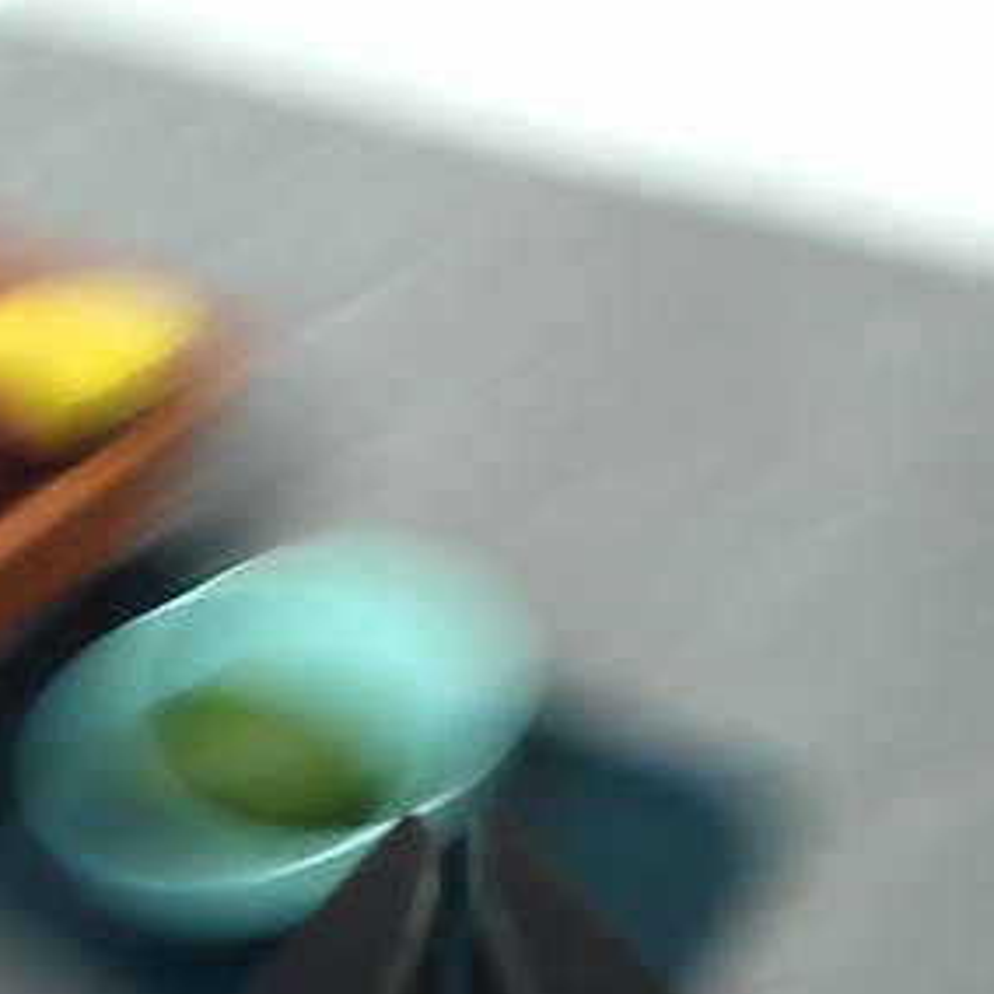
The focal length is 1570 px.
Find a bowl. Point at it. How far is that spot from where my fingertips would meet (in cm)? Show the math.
Where the fingertips would meet: at (457, 863), depth ≈ 12.3 cm
Bowl: at (383, 638), depth ≈ 50.0 cm
Forward = object depth - fingertip depth = 50.0 - 12.3 = 37.7 cm
Right of the fingertips ≈ -2.0 cm
Down from the fingertips ≈ 1.9 cm
Distance = sqrt(forward^2 + right^2 + down^2) = sqrt(37.7^2 + (-2.0)^2 + 1.9^2) = 37.8 cm
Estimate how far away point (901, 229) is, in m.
0.771
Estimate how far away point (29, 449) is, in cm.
56.0
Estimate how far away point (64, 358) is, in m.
0.542
